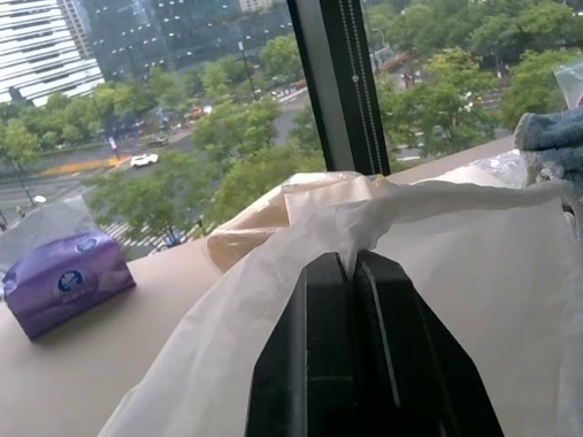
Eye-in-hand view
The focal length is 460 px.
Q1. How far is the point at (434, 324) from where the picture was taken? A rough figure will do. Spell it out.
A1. seventy-one millimetres

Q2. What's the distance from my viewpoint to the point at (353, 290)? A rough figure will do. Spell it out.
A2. eighty-three millimetres

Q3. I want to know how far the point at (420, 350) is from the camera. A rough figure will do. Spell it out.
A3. sixty-six millimetres

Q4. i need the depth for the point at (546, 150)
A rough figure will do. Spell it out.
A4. four hundred thirty millimetres

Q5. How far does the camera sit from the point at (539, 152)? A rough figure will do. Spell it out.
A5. four hundred thirty-three millimetres

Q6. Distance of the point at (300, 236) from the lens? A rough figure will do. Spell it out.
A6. one hundred twenty millimetres

